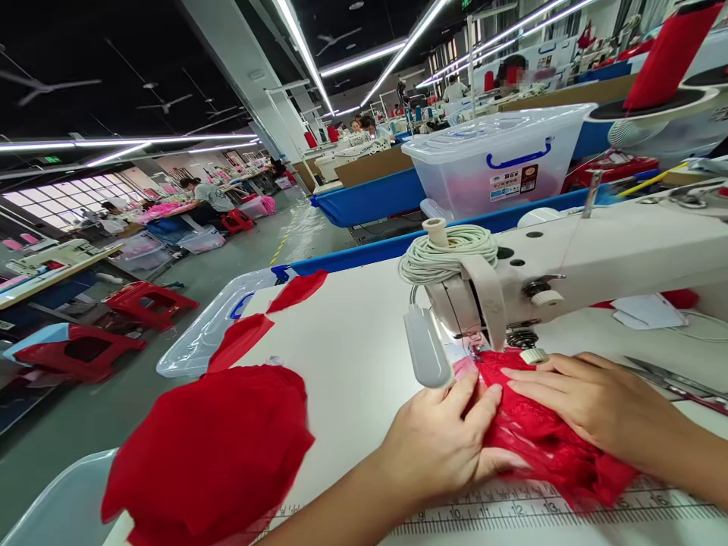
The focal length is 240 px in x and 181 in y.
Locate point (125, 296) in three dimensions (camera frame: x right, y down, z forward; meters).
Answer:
(-2.274, 0.300, 2.461)

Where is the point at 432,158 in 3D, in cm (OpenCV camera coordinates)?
(19.2, -42.4, 65.3)

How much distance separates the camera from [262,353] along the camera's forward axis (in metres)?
0.453

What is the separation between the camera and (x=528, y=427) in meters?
0.216

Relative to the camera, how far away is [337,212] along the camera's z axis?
5.238ft

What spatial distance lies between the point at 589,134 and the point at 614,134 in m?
1.010

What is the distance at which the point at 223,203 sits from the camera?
4.777 meters

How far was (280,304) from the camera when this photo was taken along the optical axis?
0.572 meters

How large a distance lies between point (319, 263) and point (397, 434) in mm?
588

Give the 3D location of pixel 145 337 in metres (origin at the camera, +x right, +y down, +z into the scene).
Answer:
(-2.106, 0.820, 2.479)

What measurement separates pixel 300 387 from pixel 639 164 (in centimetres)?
221.0

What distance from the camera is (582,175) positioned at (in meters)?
1.509

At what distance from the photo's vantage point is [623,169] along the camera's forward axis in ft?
4.257

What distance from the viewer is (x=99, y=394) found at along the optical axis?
2032 mm

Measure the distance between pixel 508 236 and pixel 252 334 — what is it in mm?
518

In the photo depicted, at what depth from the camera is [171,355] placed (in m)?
0.750

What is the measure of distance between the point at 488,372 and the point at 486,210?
69.8cm
